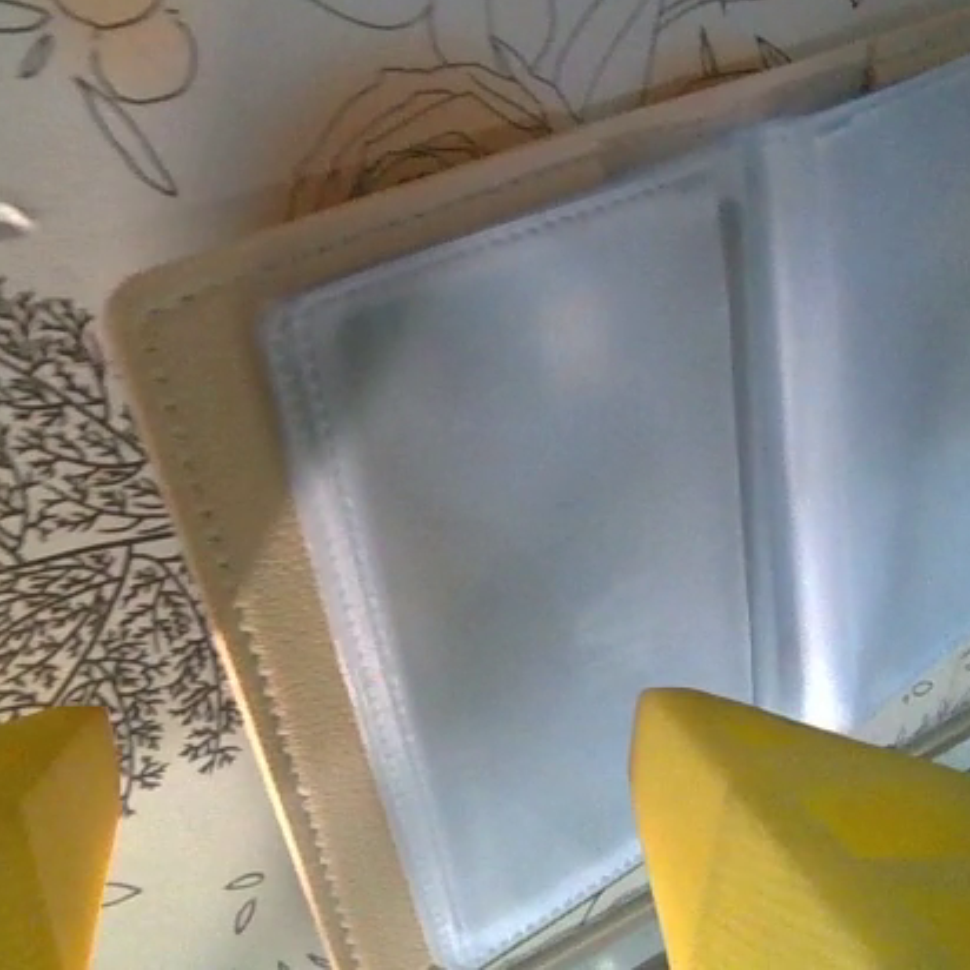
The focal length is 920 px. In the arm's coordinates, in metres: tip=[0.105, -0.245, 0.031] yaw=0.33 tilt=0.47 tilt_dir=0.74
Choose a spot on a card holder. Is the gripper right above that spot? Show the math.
Card holder: at (733, 422)
Where the gripper would land: (335, 692)
Error right in the image ~ 0.056 m
Error up in the image ~ 0.023 m
Image right, in the arm's axes = (cos(yaw), sin(yaw)) = (cos(0.33), sin(0.33)) = (0.946, 0.324)
Image up, in the arm's axes = (-sin(yaw), cos(yaw)) = (-0.324, 0.946)
Move = error right * image right + error up * image up = 0.056 * (0.946, 0.324) + 0.023 * (-0.324, 0.946) = (0.046, 0.040) m
Goal = tip + move = (0.105, -0.245) + (0.046, 0.040) = (0.151, -0.205) m
Length of the move = sqrt(0.046**2 + 0.040**2) = 0.061 m
Lined up (within 0.02 m)? 0.061 >= 0.02, so no
